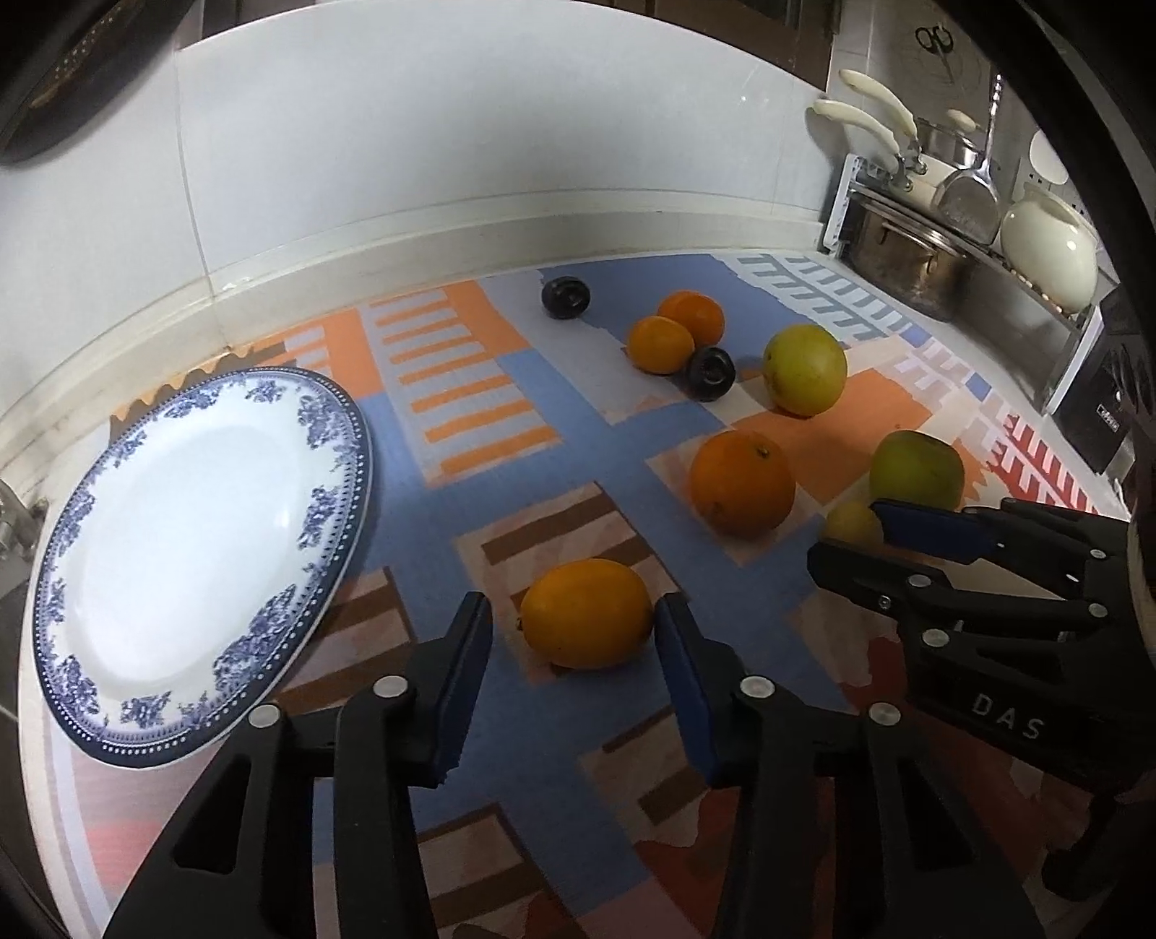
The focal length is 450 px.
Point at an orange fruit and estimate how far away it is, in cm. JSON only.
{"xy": [740, 474], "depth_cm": 14.6}
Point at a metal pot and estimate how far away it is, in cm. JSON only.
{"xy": [909, 258], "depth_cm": 38.1}
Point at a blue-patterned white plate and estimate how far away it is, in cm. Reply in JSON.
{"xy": [199, 552], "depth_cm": 13.5}
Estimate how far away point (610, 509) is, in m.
0.169
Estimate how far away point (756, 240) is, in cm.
44.0
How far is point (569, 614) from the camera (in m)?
0.111
